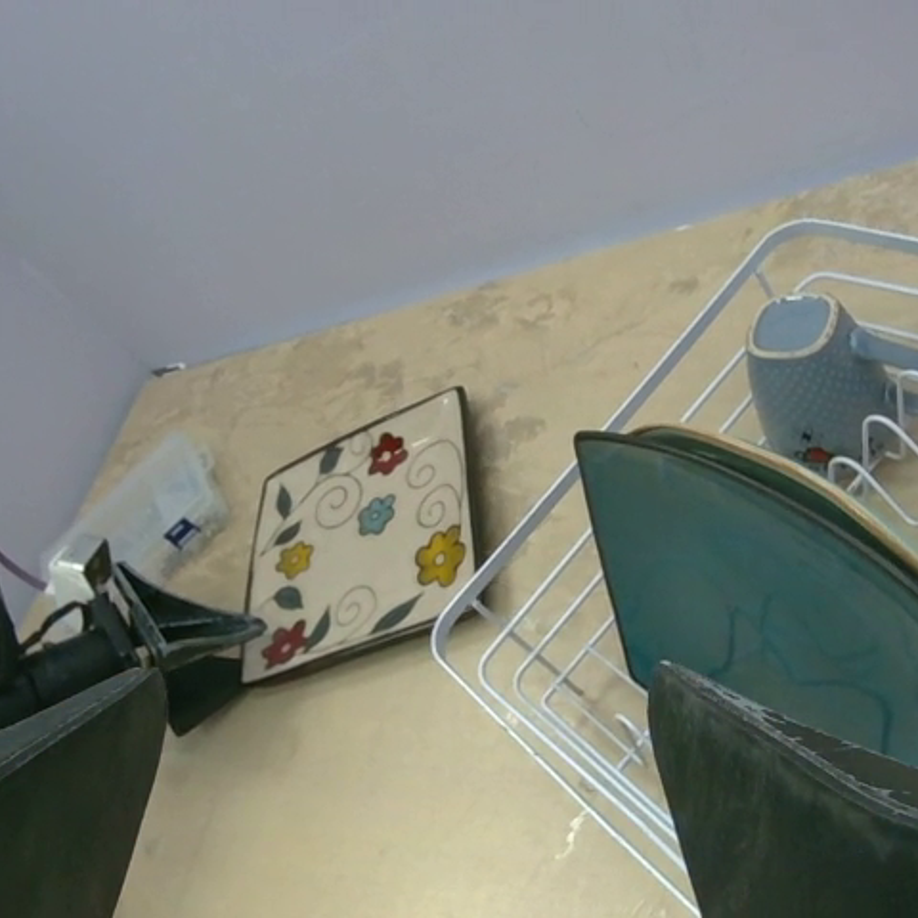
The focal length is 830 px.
**If I flick the blue mug sideways toward whichever left-or-right border of the image is farthest, does it go left or right?**
Left.

**Ignoring the half of the frame that the part of the teal plate at pixel <771, 591> is missing from, which half remains to look at, left or right?**
Right.

**Which way, left or right, should you tell someone standing behind the camera and facing the same way to turn so the blue mug is straight ahead?**
Right.

